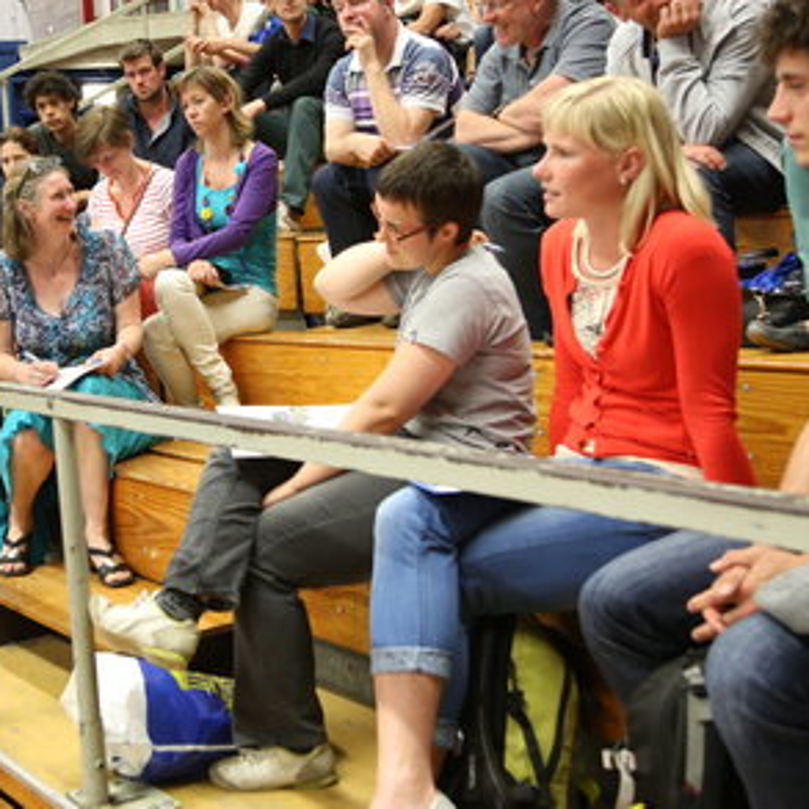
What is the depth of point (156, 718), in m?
2.141
